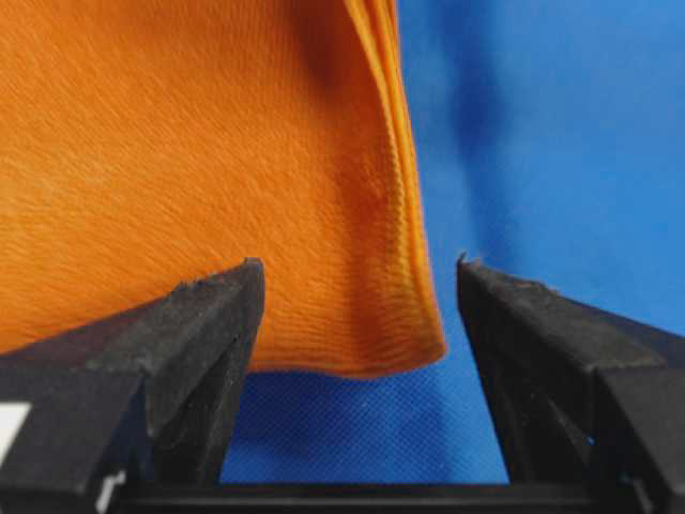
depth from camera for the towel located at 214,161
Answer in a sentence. In camera coordinates, the towel located at 214,161 has a depth of 209 mm.
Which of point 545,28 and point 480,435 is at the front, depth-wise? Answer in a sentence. Of point 545,28 and point 480,435, the lower depth value goes to point 480,435.
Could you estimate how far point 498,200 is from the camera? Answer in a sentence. Point 498,200 lies at roughly 218 mm from the camera.
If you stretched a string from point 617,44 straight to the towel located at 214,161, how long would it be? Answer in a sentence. A string stretched from point 617,44 to the towel located at 214,161 would measure 146 mm.
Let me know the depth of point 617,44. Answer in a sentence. The range from the camera to point 617,44 is 237 mm.
